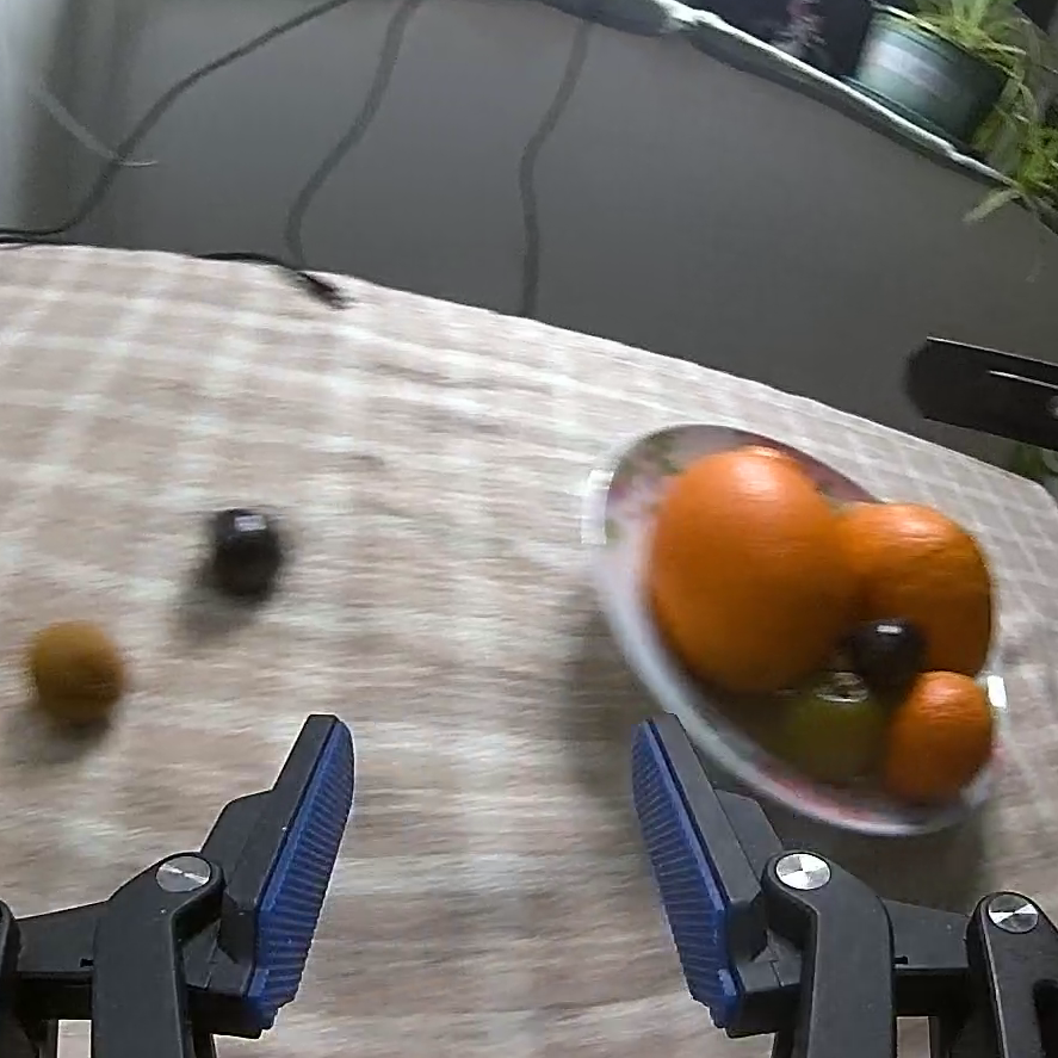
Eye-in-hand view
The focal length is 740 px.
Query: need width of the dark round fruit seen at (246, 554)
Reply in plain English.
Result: Maybe 22 mm.
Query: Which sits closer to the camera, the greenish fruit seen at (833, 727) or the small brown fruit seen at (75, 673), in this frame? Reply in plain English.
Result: The small brown fruit is nearer.
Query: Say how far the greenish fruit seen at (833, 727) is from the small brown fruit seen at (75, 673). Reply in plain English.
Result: Estimated: 195 mm.
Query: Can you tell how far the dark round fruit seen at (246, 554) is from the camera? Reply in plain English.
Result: About 199 mm.
